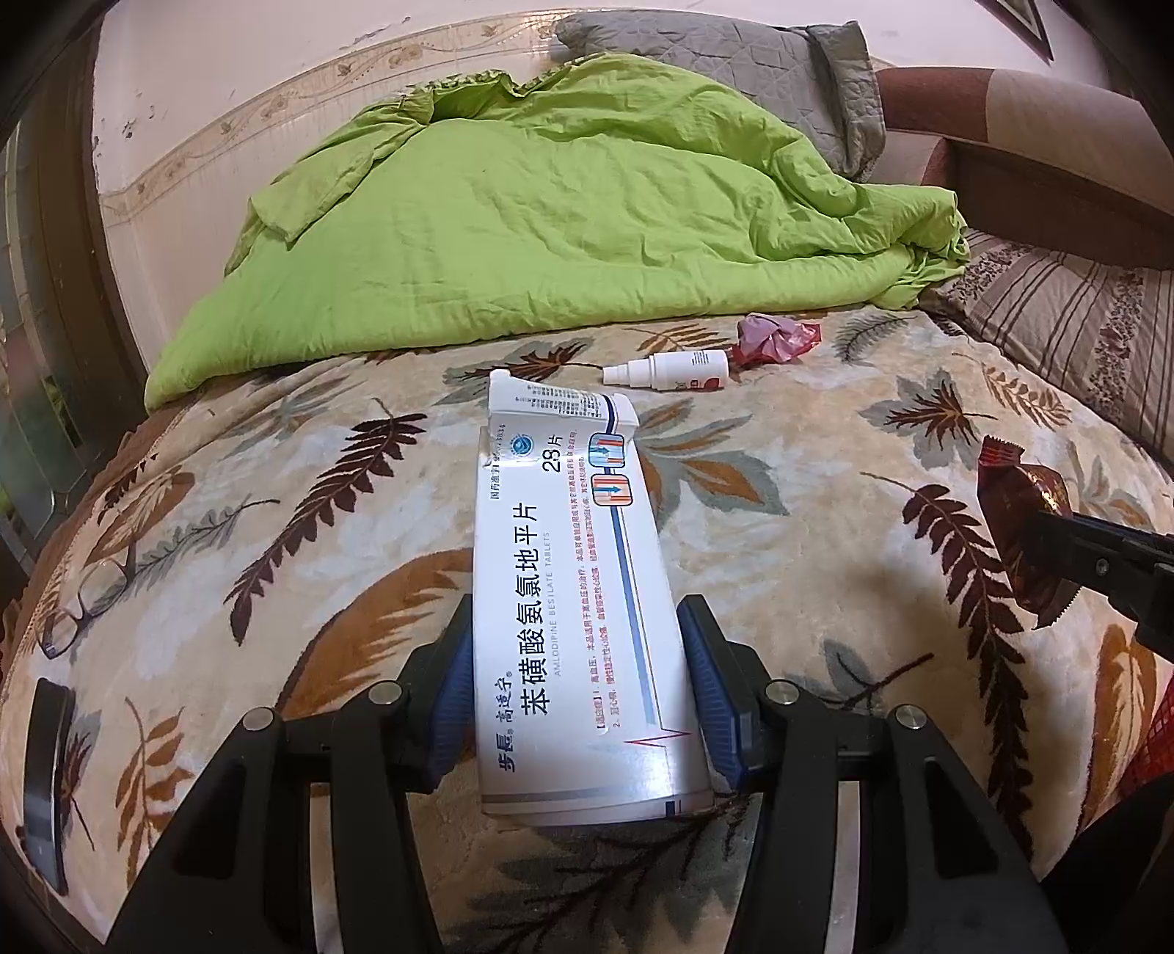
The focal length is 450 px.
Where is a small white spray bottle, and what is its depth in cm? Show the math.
Position in the image: (672, 368)
Edge pixels: (602, 372), (728, 369)
Apparent span = √((728 - 602)² + (372 - 369)²) = 126 px
True span ≈ 9.8 cm
Distance from the camera = focal length · true span / apparent span = 450 · 9.8 / 126 = 35.0 cm
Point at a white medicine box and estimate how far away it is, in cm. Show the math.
Position in the image: (565, 557)
Edge pixels: (474, 601), (670, 591)
Apparent span = √((670 - 474)² + (601 - 591)²) = 196 px
True span ≈ 4.9 cm
Distance from the camera = focal length · true span / apparent span = 450 · 4.9 / 196 = 11.2 cm
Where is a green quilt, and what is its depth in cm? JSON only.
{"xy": [557, 213], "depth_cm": 48.9}
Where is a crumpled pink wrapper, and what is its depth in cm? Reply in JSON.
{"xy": [773, 338], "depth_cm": 33.3}
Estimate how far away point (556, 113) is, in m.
0.569
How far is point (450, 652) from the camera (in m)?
0.090
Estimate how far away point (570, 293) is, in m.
0.457
